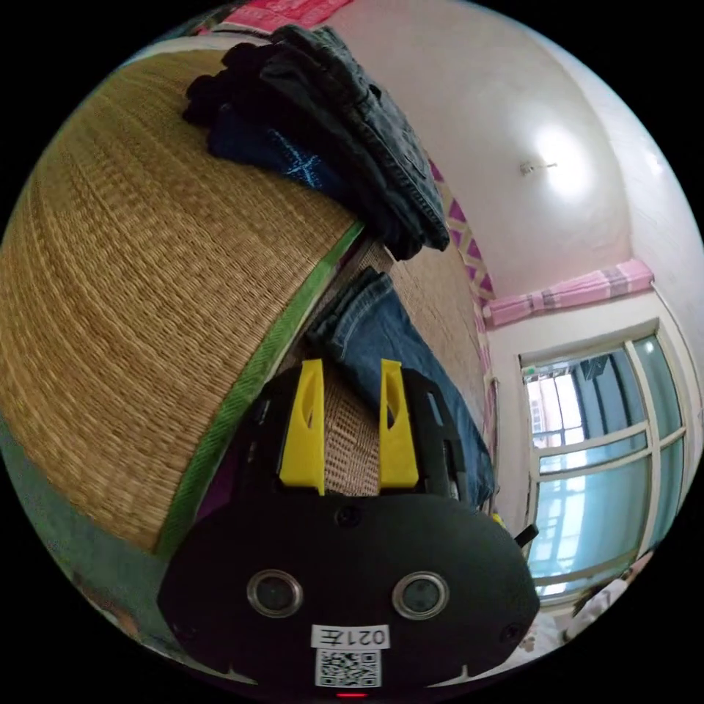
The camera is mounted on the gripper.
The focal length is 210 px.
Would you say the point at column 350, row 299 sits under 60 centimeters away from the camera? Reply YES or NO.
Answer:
YES
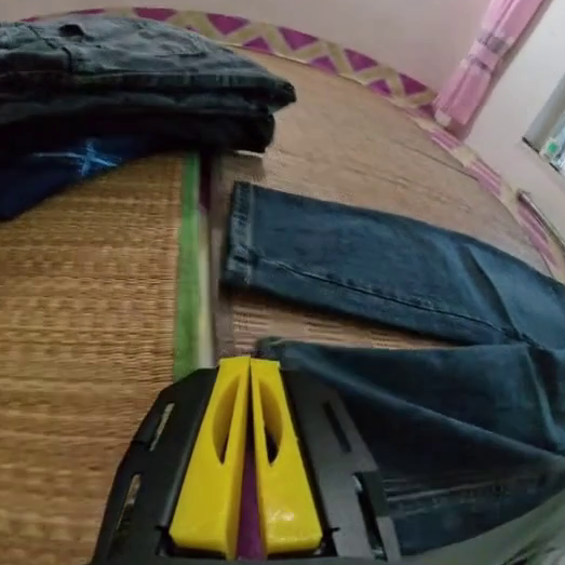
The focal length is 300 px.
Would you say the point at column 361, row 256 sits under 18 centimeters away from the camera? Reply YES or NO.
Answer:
NO
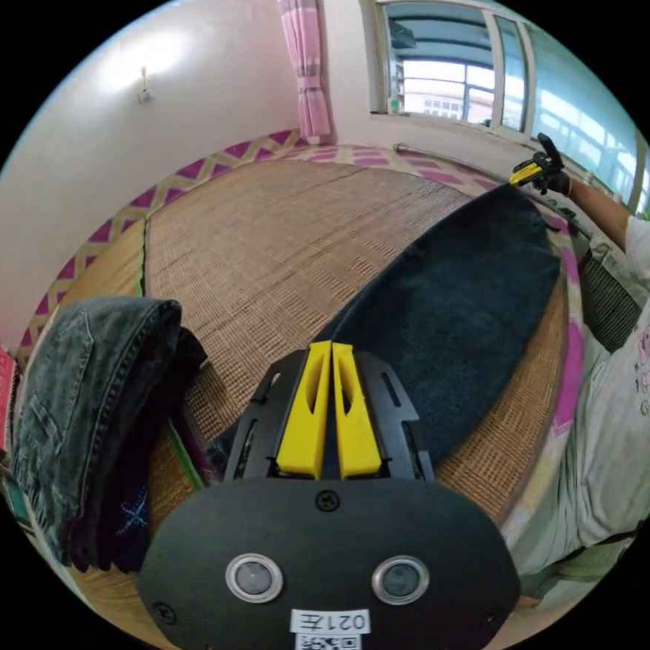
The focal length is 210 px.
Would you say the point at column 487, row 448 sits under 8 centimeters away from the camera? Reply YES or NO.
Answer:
NO
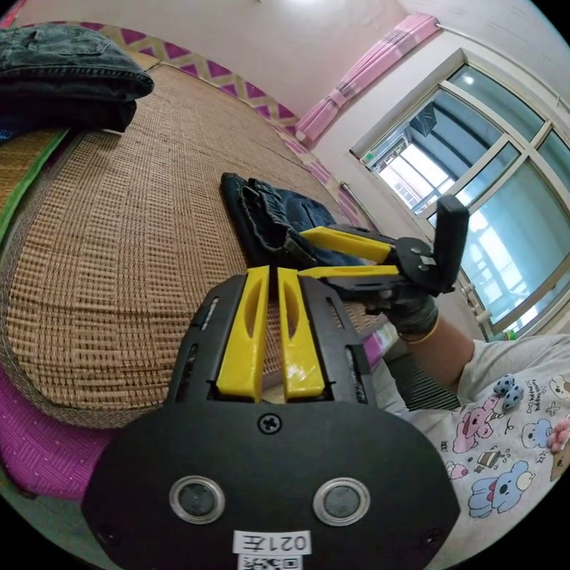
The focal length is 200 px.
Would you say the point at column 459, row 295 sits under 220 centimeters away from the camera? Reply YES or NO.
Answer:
YES
